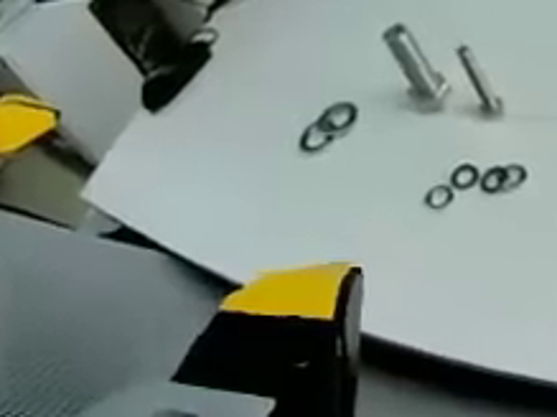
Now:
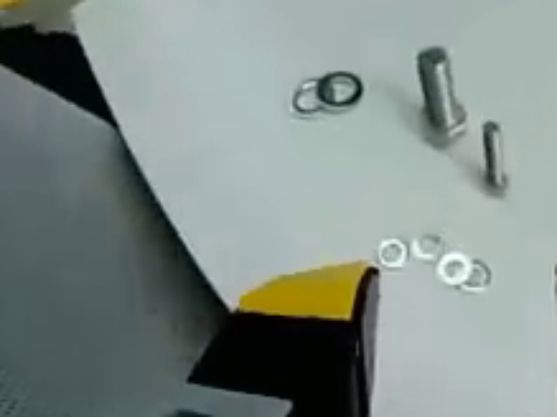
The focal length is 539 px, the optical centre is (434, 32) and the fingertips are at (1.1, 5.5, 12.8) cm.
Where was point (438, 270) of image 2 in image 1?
[479, 188]
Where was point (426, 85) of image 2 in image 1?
[401, 60]
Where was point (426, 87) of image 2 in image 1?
[402, 63]
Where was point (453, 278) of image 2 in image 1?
[494, 188]
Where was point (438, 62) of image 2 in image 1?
[400, 33]
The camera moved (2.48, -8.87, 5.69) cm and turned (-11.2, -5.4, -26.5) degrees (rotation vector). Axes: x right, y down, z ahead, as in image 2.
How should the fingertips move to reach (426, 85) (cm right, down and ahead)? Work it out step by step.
Match in image 1: (401, 60)
Lens distortion: small
With the camera's turn undone = (401, 60) rotated by (11.2, 5.4, 26.5) degrees = (465, -48)
Shift in y = -48 - 85 = -133 px
Pixels from centre = -48 - 32 = -80 px
Depth = (focal length · move down - pixels from centre · move ahead) / shift = (539 · (-8.87) - (-80) · 5.69) / (-133) = (-4780.93 - (-455.2)) / (-133) = -4325.73 / (-133) = 32.5 cm
Right of the camera = (x - centre x) · depth / focal length = (426 - 434) · 32.5 / 539 = -0.5 cm
Down from the camera = (y - centre y) · depth / focal length = (85 - 32) · 32.5 / 539 = 3.2 cm
Offset = (right, down, depth) - fingertips = (-0.5, 3.2, 32.5) - (1.1, 5.5, 12.8) = (-1.6, -2.3, 19.7) cm
Between the fingers? no
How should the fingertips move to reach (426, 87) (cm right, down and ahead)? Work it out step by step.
Match in image 1: (402, 63)
Lens distortion: small
With the camera's turn undone = (402, 63) rotated by (11.2, 5.4, 26.5) degrees = (465, -45)
Shift in y = -45 - 87 = -132 px
Pixels from centre = -45 - 32 = -77 px
Depth = (focal length · move down - pixels from centre · move ahead) / shift = (539 · (-8.87) - (-77) · 5.69) / (-132) = (-4780.93 - (-438.13)) / (-132) = -4342.8 / (-132) = 32.9 cm
Right of the camera = (x - centre x) · depth / focal length = (426 - 434) · 32.9 / 539 = -0.5 cm
Down from the camera = (y - centre y) · depth / focal length = (87 - 32) · 32.9 / 539 = 3.4 cm
Offset = (right, down, depth) - fingertips = (-0.5, 3.4, 32.9) - (1.1, 5.5, 12.8) = (-1.6, -2.1, 20.1) cm
Between the fingers? no
